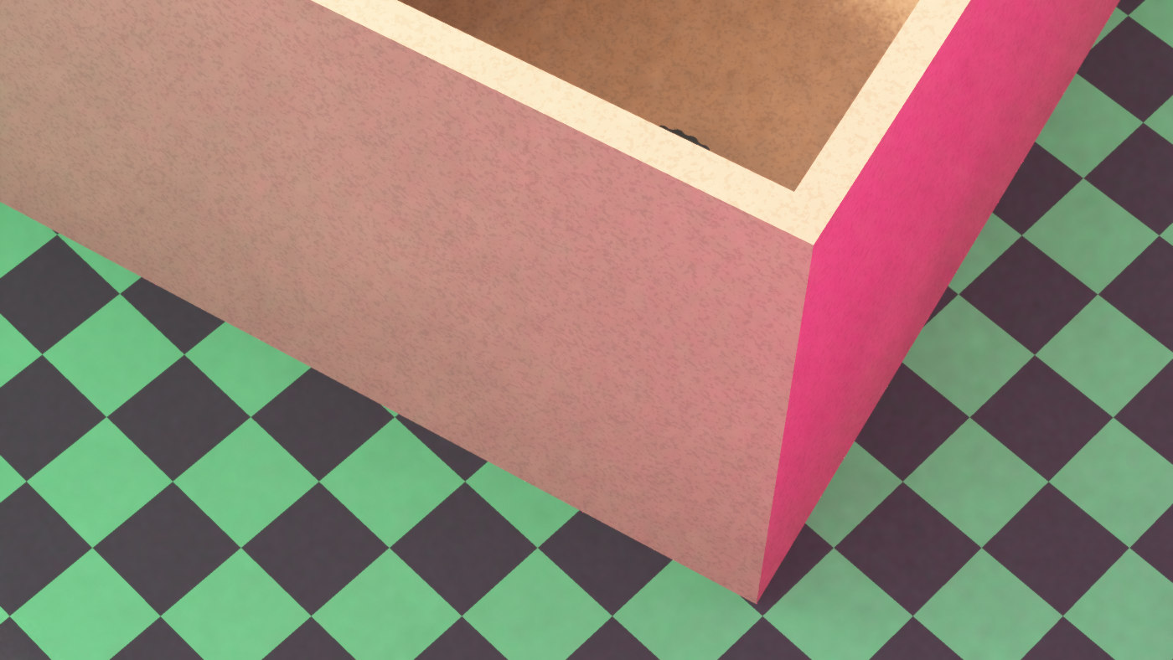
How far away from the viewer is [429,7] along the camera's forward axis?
71.5 cm

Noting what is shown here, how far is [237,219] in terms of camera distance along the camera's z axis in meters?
0.610

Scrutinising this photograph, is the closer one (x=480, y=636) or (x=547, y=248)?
(x=547, y=248)

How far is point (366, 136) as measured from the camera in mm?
540

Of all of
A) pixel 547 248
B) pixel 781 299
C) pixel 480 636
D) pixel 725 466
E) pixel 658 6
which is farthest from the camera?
pixel 658 6

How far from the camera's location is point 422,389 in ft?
2.070

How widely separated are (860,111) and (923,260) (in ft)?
0.409

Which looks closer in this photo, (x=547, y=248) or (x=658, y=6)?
(x=547, y=248)

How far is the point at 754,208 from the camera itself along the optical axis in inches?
18.97

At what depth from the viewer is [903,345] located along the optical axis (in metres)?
0.649

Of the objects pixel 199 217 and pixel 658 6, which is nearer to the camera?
pixel 199 217

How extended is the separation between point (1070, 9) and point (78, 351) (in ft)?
0.907

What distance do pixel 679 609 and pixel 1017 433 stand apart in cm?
10.3

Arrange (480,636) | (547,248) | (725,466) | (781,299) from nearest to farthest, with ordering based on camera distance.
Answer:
(781,299) → (547,248) → (725,466) → (480,636)

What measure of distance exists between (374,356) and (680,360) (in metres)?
0.114

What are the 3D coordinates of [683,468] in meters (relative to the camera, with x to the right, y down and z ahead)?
(0.023, 0.033, 0.586)

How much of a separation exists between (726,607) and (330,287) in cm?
12.8

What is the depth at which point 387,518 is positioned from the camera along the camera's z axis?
636 millimetres

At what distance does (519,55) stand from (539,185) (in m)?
0.196

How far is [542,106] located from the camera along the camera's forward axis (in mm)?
494

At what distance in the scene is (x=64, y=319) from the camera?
665 millimetres

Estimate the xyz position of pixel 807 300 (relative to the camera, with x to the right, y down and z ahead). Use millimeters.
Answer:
(44, -6, 498)

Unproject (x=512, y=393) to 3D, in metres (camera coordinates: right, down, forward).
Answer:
(-0.018, 0.015, 0.604)
